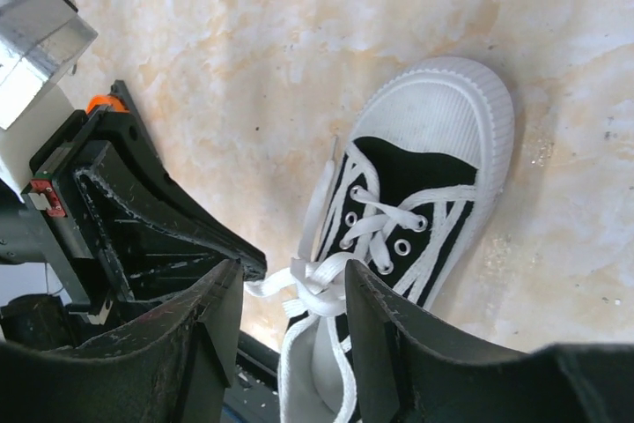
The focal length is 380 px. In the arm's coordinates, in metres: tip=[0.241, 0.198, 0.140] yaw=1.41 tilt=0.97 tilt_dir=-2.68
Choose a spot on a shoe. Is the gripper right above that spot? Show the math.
Shoe: at (418, 178)
Where the gripper would land: (381, 239)
Offset right in the picture ≈ 0.015 m
Offset up in the picture ≈ 0.033 m
Picture right, in the arm's axes = (cos(yaw), sin(yaw)) = (cos(1.41), sin(1.41)) = (0.160, 0.987)
Picture up, in the arm's axes = (-sin(yaw), cos(yaw)) = (-0.987, 0.160)
Move = offset right × picture right + offset up × picture up = 0.015 × (0.160, 0.987) + 0.033 × (-0.987, 0.160) = (-0.030, 0.020) m
Target = tip + move = (0.241, 0.198) + (-0.030, 0.020) = (0.211, 0.218) m
Distance to move = √((-0.030)² + 0.020²) = 0.036 m
Lined up (within 0.02 m)? 0.036 ≥ 0.02, so no
